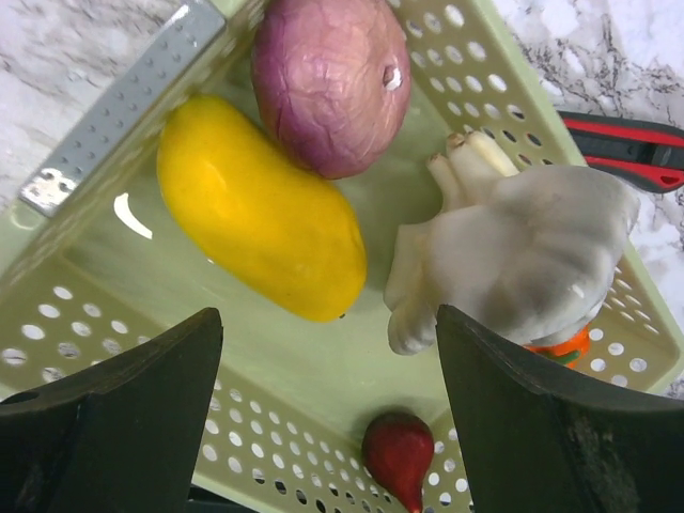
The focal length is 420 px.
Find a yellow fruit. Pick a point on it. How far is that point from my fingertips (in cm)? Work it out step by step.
Where the fingertips would meet: at (327, 314), depth ~ 14.9 cm
Yellow fruit: at (271, 221), depth ~ 17.3 cm
Ahead = object depth - fingertip depth = 17.3 - 14.9 = 2.4 cm
Right of the fingertips ~ -2.4 cm
Down from the fingertips ~ -3.5 cm
Distance = sqrt(ahead**2 + right**2 + down**2) = sqrt(2.4**2 + (-2.4)**2 + (-3.5)**2) = 4.9 cm
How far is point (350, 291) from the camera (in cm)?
20.1
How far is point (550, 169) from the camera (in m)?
0.151
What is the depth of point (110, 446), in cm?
7.6
